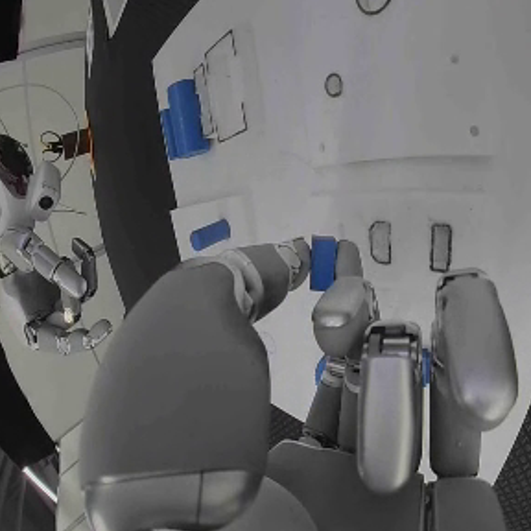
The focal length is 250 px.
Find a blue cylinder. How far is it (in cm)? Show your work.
Pixel: (183, 98)
Opposite edges: (182, 80), (193, 155)
Apparent size = √((193 - 182)² + (155 - 80)²) = 76 px
Real size ≈ 6.2 cm
Depth = focal length × real size / apparent size = 250 × 6.2 / 76 = 20.4 cm
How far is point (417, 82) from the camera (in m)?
0.104
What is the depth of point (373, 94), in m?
0.121
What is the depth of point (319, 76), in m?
0.136
